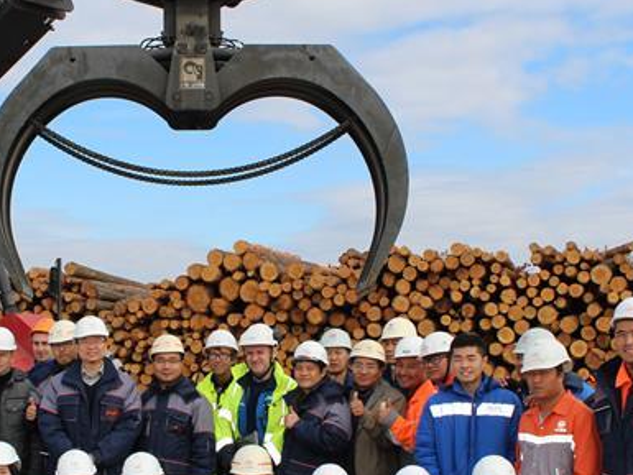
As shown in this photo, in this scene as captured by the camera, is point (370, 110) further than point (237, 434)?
Yes

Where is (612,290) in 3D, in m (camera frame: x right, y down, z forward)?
(3.04, 0.55, 12.74)

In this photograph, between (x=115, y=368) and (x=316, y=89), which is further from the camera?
(x=316, y=89)

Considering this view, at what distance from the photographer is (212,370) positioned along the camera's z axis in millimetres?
6375

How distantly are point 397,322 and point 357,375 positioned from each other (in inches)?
27.8

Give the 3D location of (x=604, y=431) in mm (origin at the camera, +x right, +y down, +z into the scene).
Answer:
(1130, 767, 4852)

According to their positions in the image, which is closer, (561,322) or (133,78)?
(133,78)

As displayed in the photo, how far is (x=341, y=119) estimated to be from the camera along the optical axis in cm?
1002

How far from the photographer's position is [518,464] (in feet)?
16.7

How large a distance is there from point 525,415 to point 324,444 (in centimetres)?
103

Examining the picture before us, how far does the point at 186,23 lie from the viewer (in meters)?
9.57

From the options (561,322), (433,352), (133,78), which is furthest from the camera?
(561,322)

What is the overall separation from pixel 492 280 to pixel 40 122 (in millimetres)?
5075

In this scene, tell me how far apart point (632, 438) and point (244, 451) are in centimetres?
162

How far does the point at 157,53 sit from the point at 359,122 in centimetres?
174

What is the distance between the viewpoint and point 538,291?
12.9 metres

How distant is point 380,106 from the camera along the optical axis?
394 inches

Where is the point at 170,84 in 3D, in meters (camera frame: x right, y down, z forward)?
(-1.16, -1.22, 9.56)

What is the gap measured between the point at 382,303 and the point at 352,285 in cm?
38

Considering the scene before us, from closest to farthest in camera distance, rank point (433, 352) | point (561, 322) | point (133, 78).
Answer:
point (433, 352) < point (133, 78) < point (561, 322)

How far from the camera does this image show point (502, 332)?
12720mm

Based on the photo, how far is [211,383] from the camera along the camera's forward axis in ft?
20.9

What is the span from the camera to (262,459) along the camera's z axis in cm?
525
